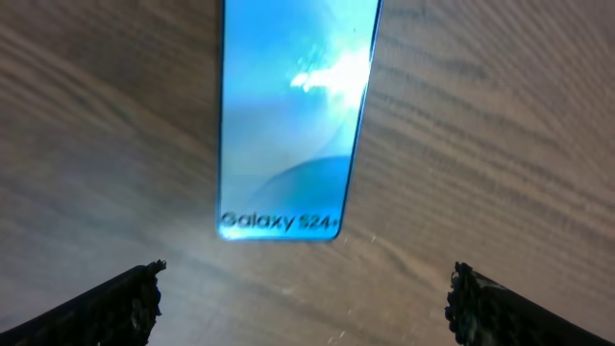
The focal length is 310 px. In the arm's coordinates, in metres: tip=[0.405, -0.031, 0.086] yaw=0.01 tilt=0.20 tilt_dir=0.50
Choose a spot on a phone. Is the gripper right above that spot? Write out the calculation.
Phone: pixel (291, 115)
Where the gripper would land: (279, 179)
Gap right in the picture ≈ 0.007 m
Gap up in the picture ≈ 0.036 m
Picture right, in the arm's axes = (cos(yaw), sin(yaw)) = (cos(0.01), sin(0.01)) = (1.000, 0.010)
Picture up, in the arm's axes = (-sin(yaw), cos(yaw)) = (-0.010, 1.000)
Move = gap right · picture right + gap up · picture up = 0.007 · (1.000, 0.010) + 0.036 · (-0.010, 1.000) = (0.007, 0.036) m
Goal = tip + move = (0.405, -0.031) + (0.007, 0.036) = (0.412, 0.005) m
Length of the move = √(0.007² + 0.036²) = 0.037 m
Lined up (within 0.02 m)? 0.037 ≥ 0.02, so no
